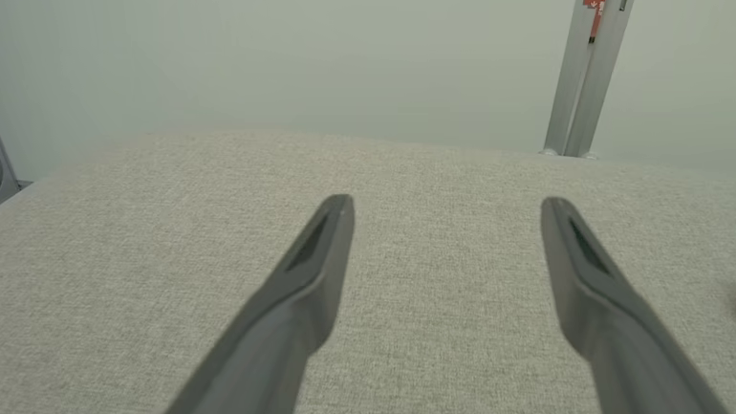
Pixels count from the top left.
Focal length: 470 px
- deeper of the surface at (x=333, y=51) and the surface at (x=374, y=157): The surface at (x=333, y=51)
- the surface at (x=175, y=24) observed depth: 738 mm
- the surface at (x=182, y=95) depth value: 803 mm
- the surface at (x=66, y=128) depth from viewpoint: 883 mm
